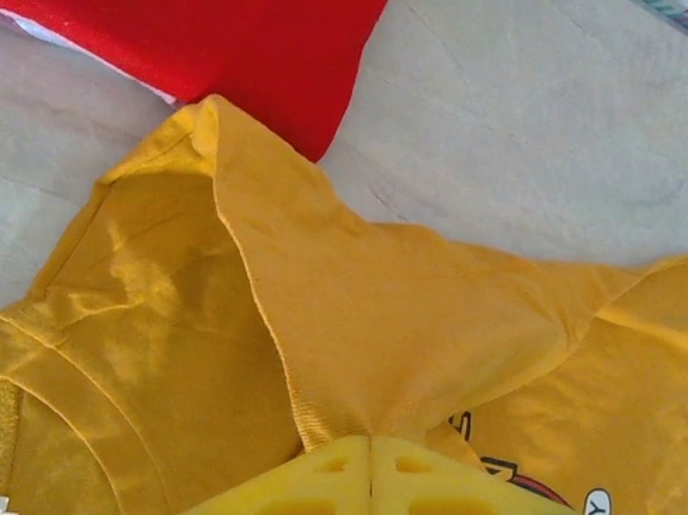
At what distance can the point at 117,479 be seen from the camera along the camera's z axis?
21.2 cm

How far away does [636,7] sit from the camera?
14.77 inches

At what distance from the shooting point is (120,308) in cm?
22.4

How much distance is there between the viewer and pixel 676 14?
410mm

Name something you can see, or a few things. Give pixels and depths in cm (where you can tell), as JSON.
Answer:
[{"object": "red t-shirt", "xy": [207, 6], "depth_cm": 21.5}, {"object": "chest logo", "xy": [542, 490]}, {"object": "mustard t-shirt", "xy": [177, 343], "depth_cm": 22.9}]

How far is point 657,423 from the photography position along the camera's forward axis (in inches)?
12.36

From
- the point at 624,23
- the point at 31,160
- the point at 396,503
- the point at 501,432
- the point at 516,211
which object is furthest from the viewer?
the point at 624,23

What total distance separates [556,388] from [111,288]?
0.227 metres

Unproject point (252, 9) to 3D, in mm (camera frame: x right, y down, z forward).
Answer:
(-37, -101, 225)

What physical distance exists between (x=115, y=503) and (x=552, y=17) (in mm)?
357

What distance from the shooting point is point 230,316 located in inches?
9.40

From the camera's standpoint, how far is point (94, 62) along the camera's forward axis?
9.55 inches

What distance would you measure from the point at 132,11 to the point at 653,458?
344 mm

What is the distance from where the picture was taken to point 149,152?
0.230m

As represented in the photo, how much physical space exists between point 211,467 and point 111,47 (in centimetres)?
16.6

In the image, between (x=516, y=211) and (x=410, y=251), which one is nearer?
(x=410, y=251)

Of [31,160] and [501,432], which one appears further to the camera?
[501,432]

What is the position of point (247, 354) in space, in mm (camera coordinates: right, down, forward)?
(-41, 42, 239)
